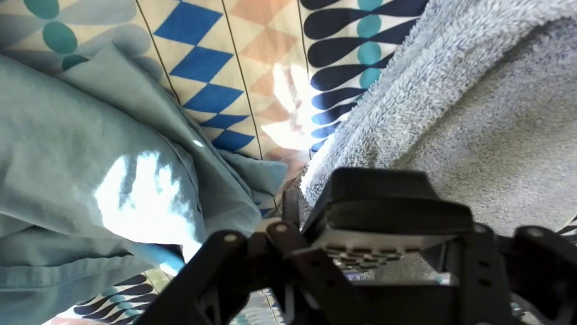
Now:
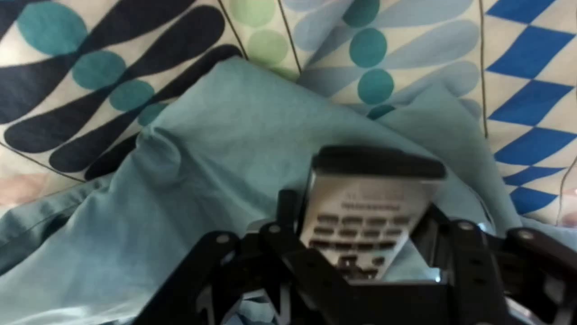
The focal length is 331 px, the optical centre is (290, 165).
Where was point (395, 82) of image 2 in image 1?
[77, 35]
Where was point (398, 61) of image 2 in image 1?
[73, 16]
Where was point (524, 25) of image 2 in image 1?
[177, 1]
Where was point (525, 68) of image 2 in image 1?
[187, 36]
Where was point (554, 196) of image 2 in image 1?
[252, 137]
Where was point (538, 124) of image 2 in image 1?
[211, 82]
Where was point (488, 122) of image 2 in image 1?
[171, 77]
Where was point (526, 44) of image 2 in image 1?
[183, 16]
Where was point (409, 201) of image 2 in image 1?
moved
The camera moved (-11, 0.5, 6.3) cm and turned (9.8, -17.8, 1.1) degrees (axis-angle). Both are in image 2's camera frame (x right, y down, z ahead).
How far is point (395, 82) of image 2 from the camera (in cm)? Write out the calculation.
Same point in image 1: (77, 35)
Lens distortion: small
Without the rotation = (77, 35) rotated by (-9.8, 17.8, -1.1) degrees = (206, 112)
Disparity in x = 206 − 395 = -189 px
Pixels from centre = 206 − 290 = -84 px
Depth = (focal length × move right − pixels from centre × move ahead) ÷ disparity = (331 × (-11) − (-84) × 6.3) ÷ (-189) = (-3641 − (-529.2)) ÷ (-189) = -3111.8 ÷ (-189) = 16.5 cm
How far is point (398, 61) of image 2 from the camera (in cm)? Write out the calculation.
Same point in image 1: (73, 16)
Lens distortion: small
Without the rotation = (73, 16) rotated by (-9.8, 17.8, -1.1) degrees = (204, 97)
Disparity in x = 204 − 398 = -194 px
Pixels from centre = 204 − 290 = -86 px
Depth = (focal length × move right − pixels from centre × move ahead) ÷ disparity = (331 × (-11) − (-86) × 6.3) ÷ (-194) = (-3641 − (-541.8)) ÷ (-194) = -3099.2 ÷ (-194) = 16.0 cm
